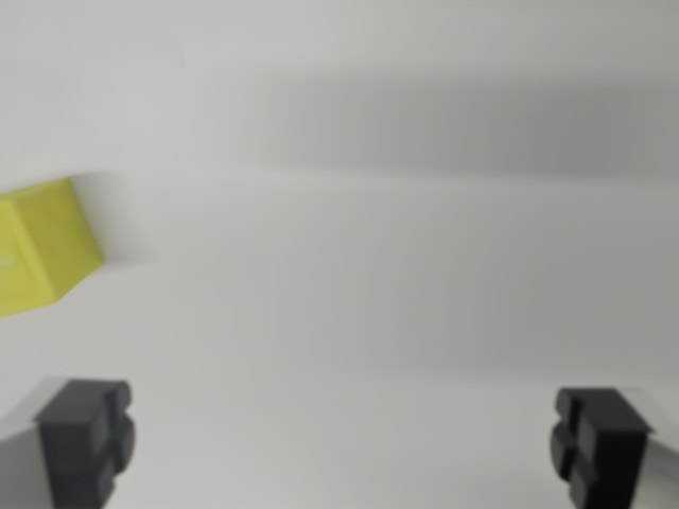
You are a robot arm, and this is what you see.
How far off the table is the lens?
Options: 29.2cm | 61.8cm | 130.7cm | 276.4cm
29.2cm
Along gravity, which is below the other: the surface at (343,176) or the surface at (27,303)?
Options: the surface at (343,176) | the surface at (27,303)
the surface at (343,176)
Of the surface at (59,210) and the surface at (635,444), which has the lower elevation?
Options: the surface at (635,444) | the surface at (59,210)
the surface at (59,210)
